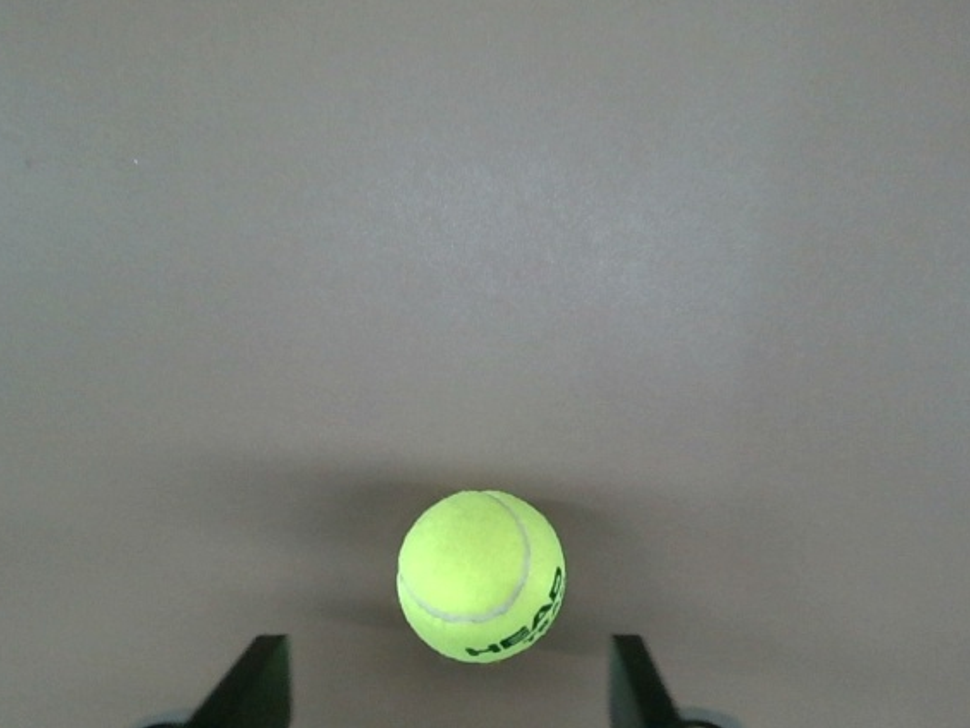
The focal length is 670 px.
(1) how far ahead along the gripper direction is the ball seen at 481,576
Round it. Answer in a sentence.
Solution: In the gripper's forward direction, the gap from the tips to the ball seen at 481,576 measures 8 centimetres.
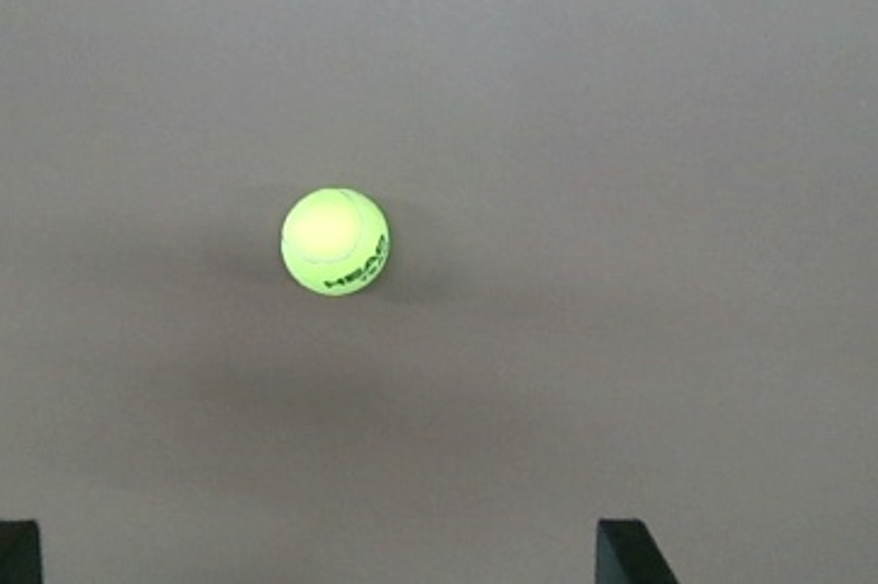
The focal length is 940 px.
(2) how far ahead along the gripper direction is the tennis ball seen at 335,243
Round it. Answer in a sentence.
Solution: In the gripper's forward direction, the gap from the tips to the tennis ball seen at 335,243 measures 40 centimetres.
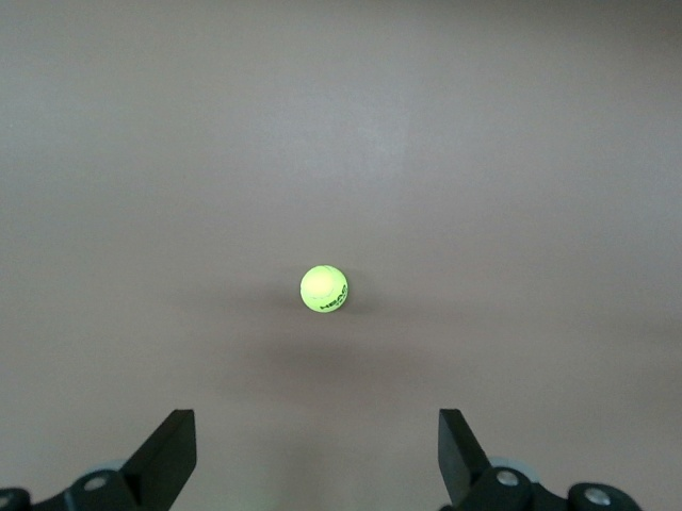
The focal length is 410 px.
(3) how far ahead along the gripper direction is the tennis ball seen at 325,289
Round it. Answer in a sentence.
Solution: In the gripper's forward direction, the gap from the tips to the tennis ball seen at 325,289 measures 40 centimetres.
